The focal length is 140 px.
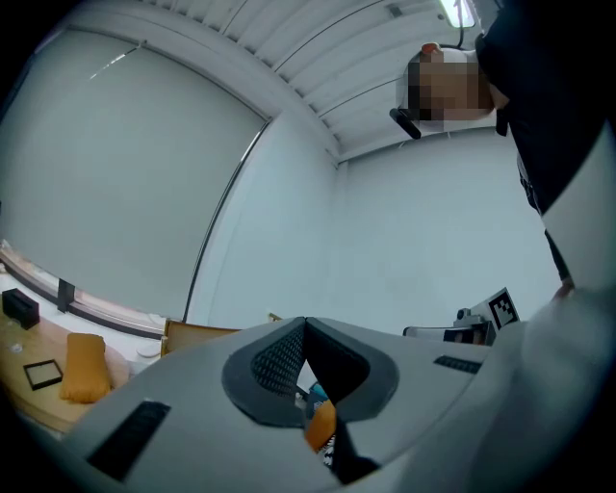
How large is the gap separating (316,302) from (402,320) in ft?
2.553

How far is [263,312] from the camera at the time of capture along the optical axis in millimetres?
989

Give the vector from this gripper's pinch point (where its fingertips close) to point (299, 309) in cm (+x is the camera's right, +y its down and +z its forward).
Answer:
(-6.9, 51.2, 112.0)

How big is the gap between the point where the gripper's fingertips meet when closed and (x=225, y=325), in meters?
0.970

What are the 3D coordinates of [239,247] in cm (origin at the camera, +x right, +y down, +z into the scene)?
(-43.3, 1.1, 88.0)

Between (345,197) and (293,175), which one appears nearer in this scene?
(293,175)

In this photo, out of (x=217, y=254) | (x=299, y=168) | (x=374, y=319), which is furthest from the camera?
(x=299, y=168)

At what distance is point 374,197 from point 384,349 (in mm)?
1545

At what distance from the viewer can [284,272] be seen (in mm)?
1135

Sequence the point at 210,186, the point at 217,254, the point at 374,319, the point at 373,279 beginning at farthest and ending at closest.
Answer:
the point at 373,279 > the point at 374,319 > the point at 210,186 > the point at 217,254

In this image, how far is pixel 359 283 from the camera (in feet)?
3.857

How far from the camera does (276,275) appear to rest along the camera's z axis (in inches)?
42.64

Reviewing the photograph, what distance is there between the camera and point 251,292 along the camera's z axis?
36.74 inches

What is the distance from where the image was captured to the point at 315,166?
1454 mm

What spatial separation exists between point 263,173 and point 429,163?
5.052ft

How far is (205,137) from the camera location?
0.808m

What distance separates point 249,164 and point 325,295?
1286 mm

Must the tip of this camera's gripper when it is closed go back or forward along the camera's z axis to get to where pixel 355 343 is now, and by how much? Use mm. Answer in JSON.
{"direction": "back", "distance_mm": 45}

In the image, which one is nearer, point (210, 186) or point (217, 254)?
point (217, 254)

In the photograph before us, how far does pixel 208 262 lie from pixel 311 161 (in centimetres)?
135.4

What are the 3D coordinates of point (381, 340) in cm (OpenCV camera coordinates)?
(3.9, 4.9, 6.3)

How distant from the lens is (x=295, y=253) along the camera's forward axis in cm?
121.6

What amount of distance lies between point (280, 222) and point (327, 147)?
4.040 feet

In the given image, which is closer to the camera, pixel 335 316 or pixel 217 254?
pixel 217 254

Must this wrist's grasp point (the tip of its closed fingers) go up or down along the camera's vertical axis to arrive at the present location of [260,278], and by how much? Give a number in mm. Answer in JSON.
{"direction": "down", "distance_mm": 176}

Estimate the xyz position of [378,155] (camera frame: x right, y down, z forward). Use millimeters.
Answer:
(870, -1099, 1482)

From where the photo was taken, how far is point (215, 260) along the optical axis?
2.508ft
